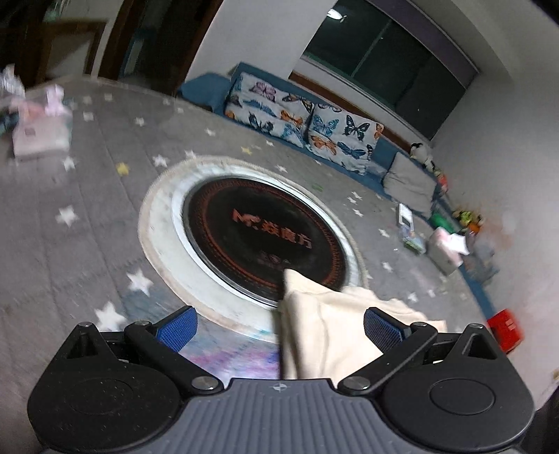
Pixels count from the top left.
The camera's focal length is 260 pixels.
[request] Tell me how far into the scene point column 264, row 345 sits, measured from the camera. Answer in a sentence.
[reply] In this image, the depth of point column 264, row 345 is roughly 0.21 metres.
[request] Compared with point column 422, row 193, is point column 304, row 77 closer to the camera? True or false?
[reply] True
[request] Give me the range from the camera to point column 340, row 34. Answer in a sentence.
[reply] The distance between the lens and point column 340, row 34 is 1.99 metres.
